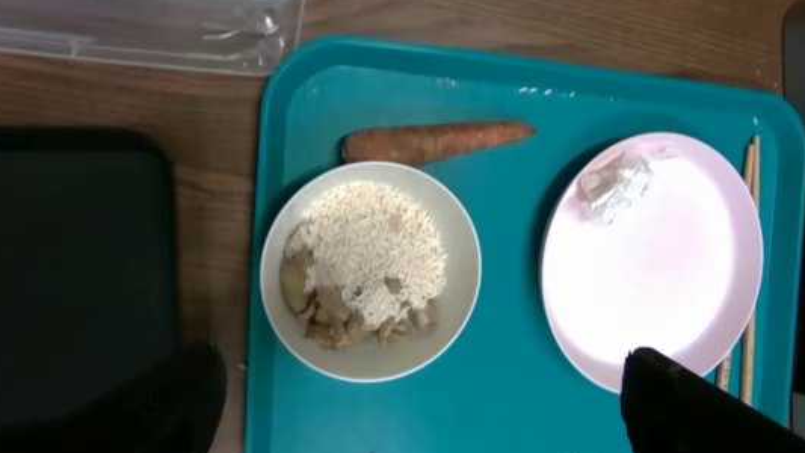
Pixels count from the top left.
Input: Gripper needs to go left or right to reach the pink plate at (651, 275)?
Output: Right
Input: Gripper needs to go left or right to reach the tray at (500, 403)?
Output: Right
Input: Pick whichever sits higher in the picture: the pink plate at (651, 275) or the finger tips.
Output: The pink plate at (651, 275)
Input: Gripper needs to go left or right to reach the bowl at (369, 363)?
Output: Left
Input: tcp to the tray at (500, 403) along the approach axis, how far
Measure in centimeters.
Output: ~16.8 cm
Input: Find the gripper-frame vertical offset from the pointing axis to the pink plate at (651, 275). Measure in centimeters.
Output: Down by 14.2 cm
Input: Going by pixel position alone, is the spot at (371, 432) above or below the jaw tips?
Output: Below
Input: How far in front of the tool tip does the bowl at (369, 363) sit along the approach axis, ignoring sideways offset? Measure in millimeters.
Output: ~134 mm
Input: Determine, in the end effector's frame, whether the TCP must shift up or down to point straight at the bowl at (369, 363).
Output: Down
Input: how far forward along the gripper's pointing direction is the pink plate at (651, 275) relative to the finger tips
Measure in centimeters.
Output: ~22.8 cm
